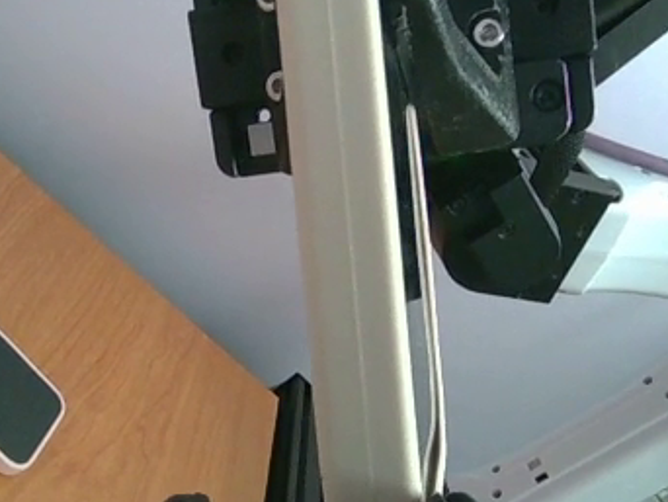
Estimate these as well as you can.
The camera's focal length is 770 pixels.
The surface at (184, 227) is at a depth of 747 millimetres.
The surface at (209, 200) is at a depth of 737 millimetres.
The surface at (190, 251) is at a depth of 758 millimetres.
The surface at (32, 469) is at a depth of 456 millimetres.
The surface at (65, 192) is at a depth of 731 millimetres.
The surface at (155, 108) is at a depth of 701 millimetres.
